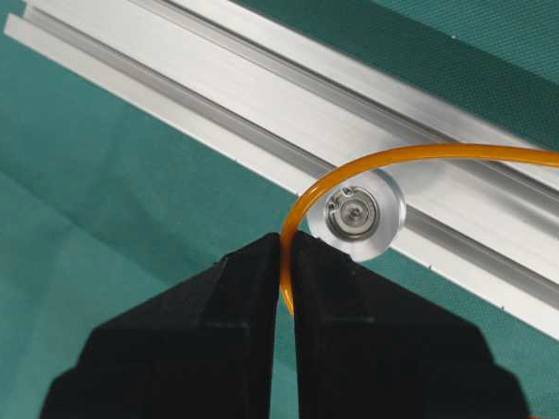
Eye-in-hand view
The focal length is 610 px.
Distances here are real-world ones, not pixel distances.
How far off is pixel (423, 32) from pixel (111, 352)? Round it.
Roughly 0.20 m.
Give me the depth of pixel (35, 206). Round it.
Roughly 0.32 m.
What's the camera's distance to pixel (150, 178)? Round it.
Roughly 0.29 m.
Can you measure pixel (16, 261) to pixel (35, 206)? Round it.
Roughly 0.04 m.
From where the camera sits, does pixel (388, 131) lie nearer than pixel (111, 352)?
No.
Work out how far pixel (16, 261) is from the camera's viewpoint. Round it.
Roughly 0.33 m.
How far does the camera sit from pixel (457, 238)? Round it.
Roughly 0.22 m.
